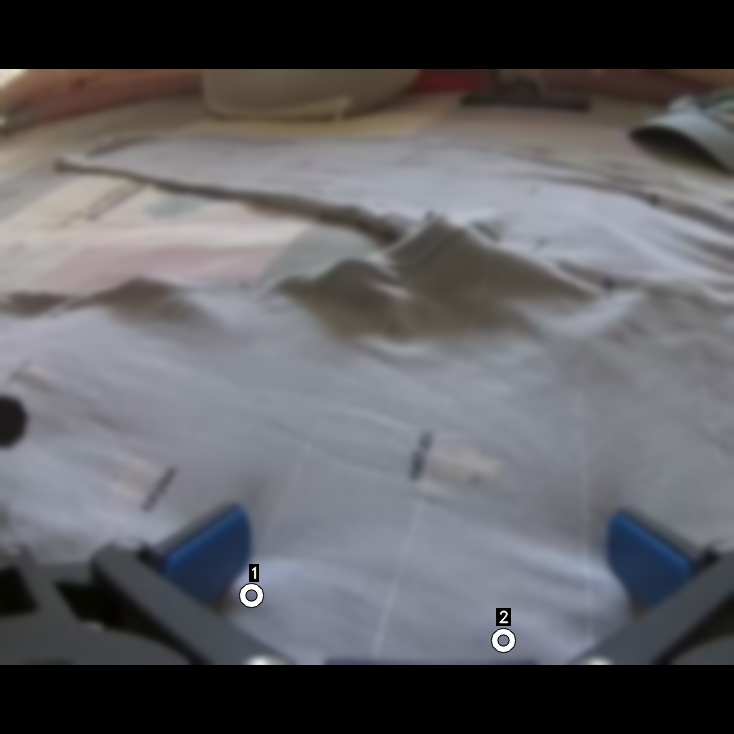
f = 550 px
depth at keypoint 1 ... 13.5 cm
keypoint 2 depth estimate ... 11.8 cm
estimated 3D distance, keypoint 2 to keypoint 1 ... 6.5 cm
